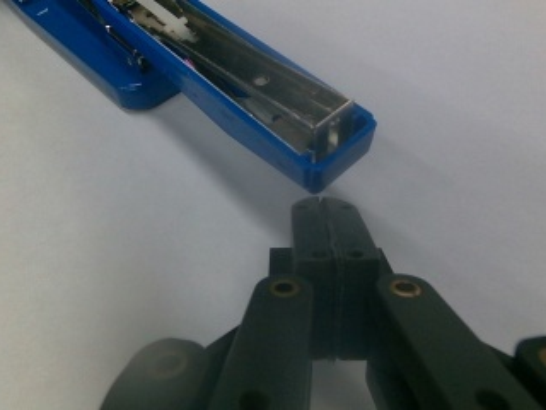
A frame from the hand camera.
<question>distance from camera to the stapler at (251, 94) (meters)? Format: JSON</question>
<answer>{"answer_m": 0.099}</answer>
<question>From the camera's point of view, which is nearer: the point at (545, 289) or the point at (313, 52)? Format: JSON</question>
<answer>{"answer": "point at (545, 289)"}</answer>
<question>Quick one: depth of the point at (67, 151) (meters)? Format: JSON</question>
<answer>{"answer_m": 0.138}</answer>
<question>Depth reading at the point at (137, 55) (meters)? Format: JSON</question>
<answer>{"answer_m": 0.137}</answer>
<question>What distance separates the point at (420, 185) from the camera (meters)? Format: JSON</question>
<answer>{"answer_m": 0.123}</answer>
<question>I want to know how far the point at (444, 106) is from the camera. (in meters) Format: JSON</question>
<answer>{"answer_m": 0.141}</answer>
